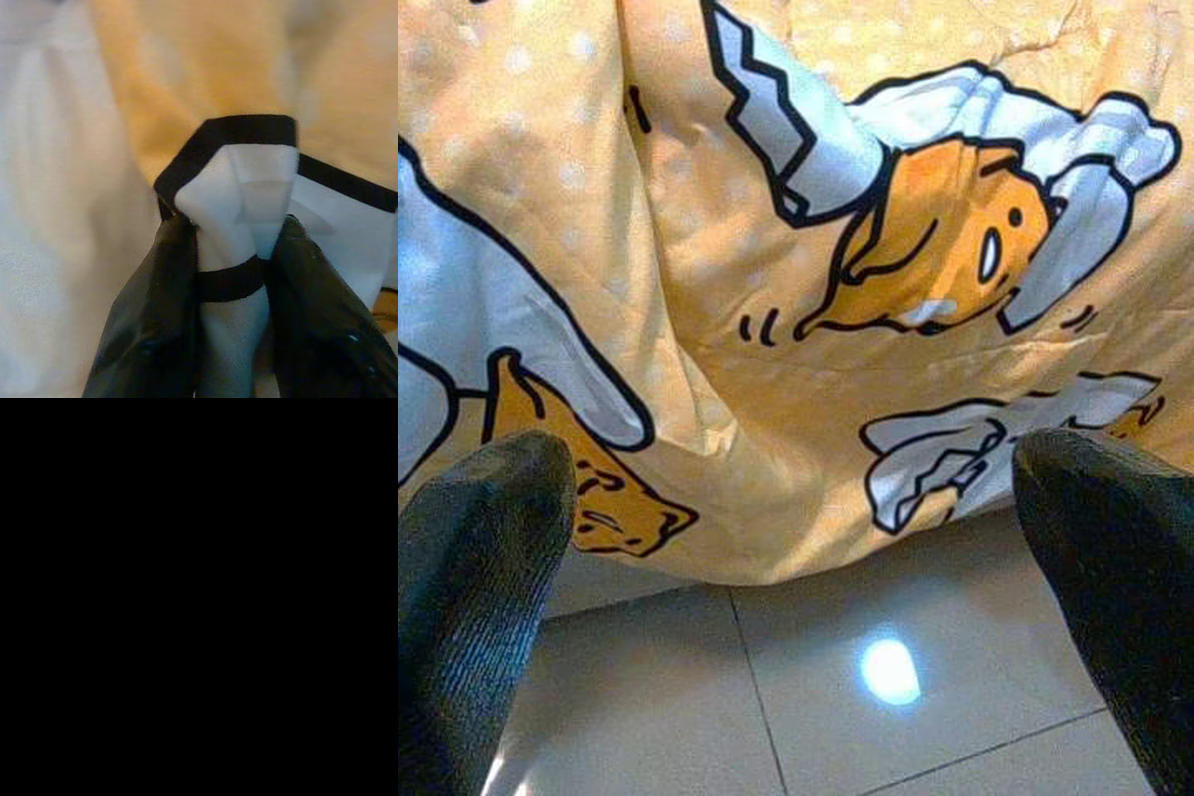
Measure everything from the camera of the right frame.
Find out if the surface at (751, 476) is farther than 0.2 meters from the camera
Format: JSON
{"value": true}

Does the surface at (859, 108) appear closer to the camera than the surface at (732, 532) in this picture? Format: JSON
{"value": true}

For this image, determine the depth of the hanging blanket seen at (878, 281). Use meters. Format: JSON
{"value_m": 0.360}

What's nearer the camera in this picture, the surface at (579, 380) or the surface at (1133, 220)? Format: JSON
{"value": "surface at (579, 380)"}

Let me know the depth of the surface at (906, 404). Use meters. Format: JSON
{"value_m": 0.483}

